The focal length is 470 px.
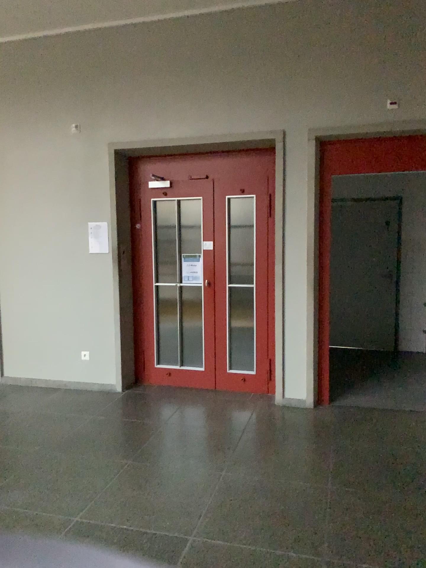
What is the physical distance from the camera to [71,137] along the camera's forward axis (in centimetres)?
471

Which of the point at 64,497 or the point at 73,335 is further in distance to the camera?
the point at 73,335

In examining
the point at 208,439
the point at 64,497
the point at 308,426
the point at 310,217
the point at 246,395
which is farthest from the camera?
the point at 246,395

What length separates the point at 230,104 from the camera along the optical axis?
4238mm

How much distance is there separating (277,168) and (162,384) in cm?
244

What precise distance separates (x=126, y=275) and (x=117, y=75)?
1930mm

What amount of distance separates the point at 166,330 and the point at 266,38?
9.66ft

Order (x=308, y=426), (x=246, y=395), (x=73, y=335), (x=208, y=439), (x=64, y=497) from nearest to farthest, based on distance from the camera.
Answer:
(x=64, y=497) < (x=208, y=439) < (x=308, y=426) < (x=246, y=395) < (x=73, y=335)

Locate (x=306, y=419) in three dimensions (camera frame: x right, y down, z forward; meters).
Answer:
(0.79, 1.19, 3.95)

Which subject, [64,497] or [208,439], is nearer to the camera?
[64,497]

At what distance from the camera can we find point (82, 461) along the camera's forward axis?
322 centimetres

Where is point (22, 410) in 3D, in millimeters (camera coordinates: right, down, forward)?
(-1691, 1182, 4188)

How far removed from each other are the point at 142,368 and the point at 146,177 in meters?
1.95

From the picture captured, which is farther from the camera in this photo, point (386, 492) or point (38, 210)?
point (38, 210)

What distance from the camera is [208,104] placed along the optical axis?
4.30m

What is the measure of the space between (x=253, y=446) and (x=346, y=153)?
256cm

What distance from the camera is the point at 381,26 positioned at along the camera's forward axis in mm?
3844

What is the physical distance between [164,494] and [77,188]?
3.10m

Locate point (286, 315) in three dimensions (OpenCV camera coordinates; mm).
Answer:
(671, 337, 4254)

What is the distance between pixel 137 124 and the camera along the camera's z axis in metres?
4.50

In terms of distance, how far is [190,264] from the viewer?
4.79 m

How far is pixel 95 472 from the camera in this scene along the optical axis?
10.1ft

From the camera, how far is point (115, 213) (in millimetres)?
4660
